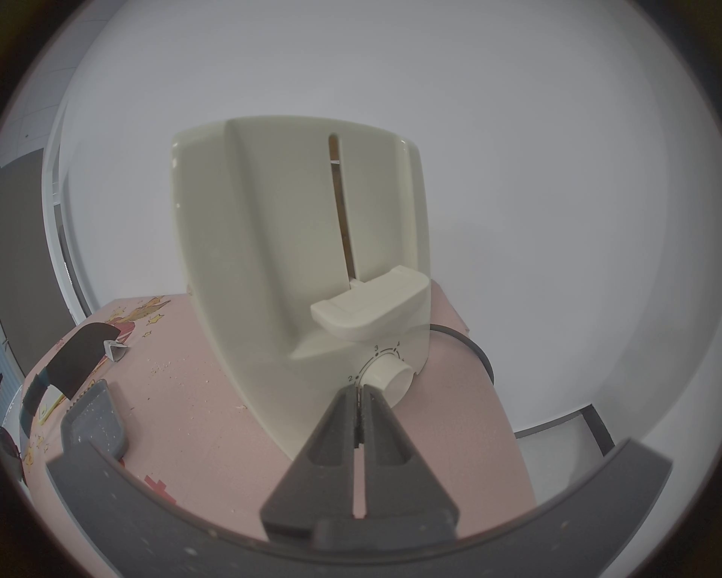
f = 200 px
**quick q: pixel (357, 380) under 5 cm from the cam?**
No.

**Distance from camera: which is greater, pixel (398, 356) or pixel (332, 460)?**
Pixel (398, 356).

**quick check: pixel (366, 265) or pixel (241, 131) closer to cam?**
Pixel (241, 131).

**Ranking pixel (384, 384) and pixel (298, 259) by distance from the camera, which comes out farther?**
Pixel (384, 384).

